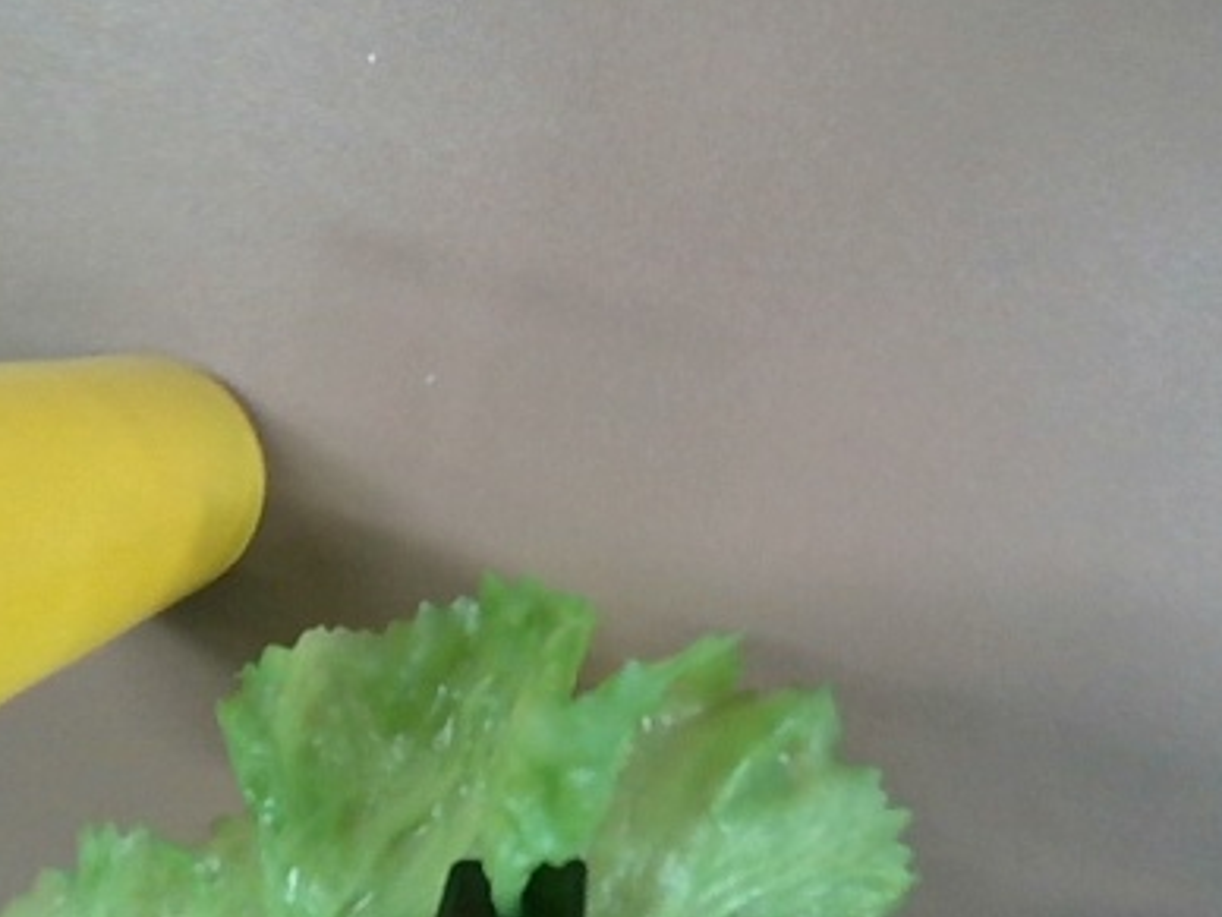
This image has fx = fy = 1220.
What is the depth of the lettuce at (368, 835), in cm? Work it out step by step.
Physical span ≈ 12.3 cm
Endpoints: (81, 860), (881, 792)
Span in pixels = √((881 - 81)² + (860 - 792)²) = 803 px
Depth = focal length × physical span / span in pixels = 1220 × 12.3 / 803 = 18.7 cm
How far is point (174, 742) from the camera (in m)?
0.24
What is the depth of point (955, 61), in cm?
22.3
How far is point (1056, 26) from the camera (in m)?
0.22
